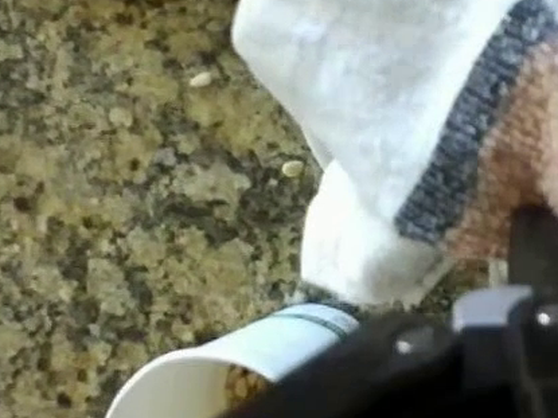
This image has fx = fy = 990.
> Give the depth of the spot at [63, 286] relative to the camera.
43.9 cm
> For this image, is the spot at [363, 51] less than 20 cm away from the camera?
Yep
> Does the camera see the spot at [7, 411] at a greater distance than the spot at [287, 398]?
Yep
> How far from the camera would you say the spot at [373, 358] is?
11.6 cm
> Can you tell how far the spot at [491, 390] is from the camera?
12.0 cm
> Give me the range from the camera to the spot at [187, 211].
41.6 cm
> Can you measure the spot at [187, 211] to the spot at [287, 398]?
30.9 cm
